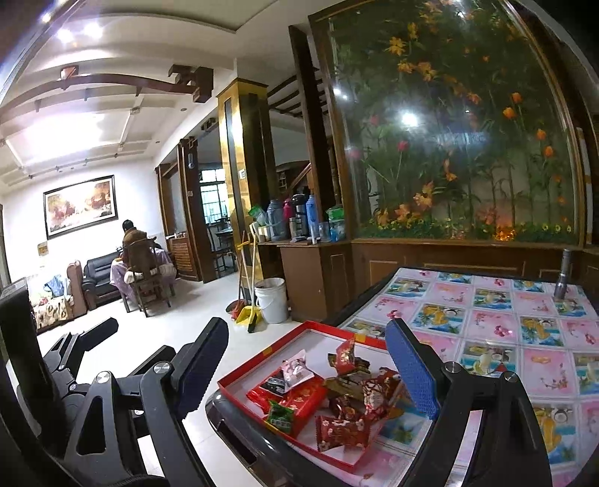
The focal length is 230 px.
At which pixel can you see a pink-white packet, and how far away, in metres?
(298, 369), 0.313 metres

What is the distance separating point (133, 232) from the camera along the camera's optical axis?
2.400 metres

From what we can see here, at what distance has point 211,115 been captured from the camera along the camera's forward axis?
2.583 meters

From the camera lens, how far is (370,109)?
1.366 metres

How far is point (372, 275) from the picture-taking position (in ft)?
5.440

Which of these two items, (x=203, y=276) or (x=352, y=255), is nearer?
(x=352, y=255)

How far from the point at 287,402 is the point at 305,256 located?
153.9 centimetres

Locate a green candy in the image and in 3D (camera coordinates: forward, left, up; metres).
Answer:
(281, 414), at (0.259, 0.033, -0.213)

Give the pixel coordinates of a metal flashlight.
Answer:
(563, 275)

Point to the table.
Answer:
(498, 330)

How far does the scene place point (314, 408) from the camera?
0.276 m

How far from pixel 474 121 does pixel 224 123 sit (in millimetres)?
2383

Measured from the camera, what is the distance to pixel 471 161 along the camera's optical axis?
1075 millimetres

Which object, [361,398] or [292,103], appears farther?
[292,103]

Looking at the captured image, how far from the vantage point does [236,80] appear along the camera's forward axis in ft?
6.144

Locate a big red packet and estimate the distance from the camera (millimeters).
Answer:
[303,401], 286 millimeters

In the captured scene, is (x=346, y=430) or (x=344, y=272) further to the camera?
(x=344, y=272)

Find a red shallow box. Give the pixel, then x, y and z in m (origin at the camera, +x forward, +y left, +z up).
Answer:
(270, 350), at (0.426, 0.070, -0.184)

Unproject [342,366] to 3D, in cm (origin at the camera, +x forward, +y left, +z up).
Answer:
(32.3, -5.6, -16.6)

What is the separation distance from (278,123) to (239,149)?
2551 mm

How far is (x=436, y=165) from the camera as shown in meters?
1.227

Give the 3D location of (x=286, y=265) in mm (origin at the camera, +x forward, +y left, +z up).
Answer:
(1979, 160, -63)

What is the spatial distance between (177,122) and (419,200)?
3.845m
